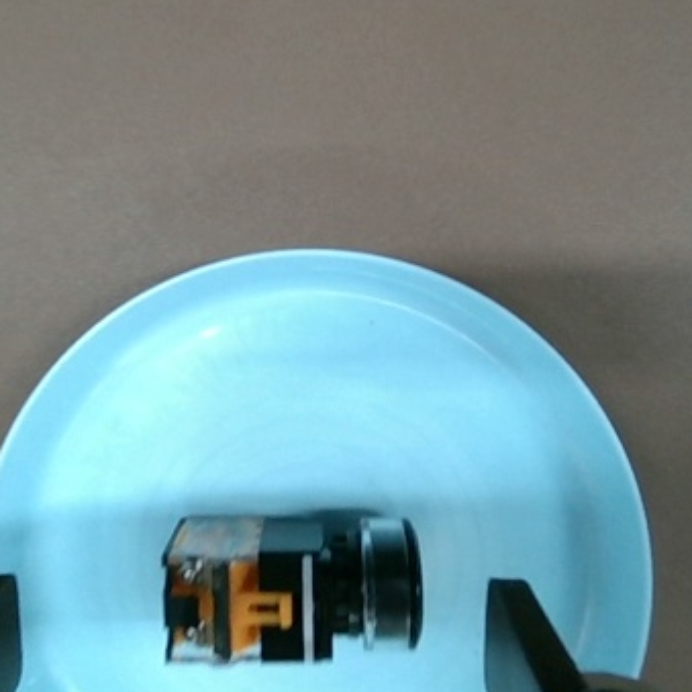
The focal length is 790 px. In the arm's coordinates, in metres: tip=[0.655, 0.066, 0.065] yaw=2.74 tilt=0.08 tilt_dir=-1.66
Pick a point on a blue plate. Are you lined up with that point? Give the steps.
Blue plate: pixel (303, 380)
Where the gripper would land: (266, 564)
Gap right in the picture ≈ 0.009 m
Gap up in the picture ≈ 0.044 m
Picture right, in the arm's axes = (cos(yaw), sin(yaw)) = (cos(2.74), sin(2.74)) = (-0.920, 0.391)
Picture up, in the arm's axes = (-sin(yaw), cos(yaw)) = (-0.391, -0.920)
Move = gap right · picture right + gap up · picture up = 0.009 · (-0.920, 0.391) + 0.044 · (-0.391, -0.920) = (-0.025, -0.037) m
Goal = tip + move = (0.655, 0.066) + (-0.025, -0.037) = (0.630, 0.029) m
Length of the move = √((-0.025)² + (-0.037)²) = 0.045 m
Lined up (within 0.02 m)? 0.045 ≥ 0.02, so no
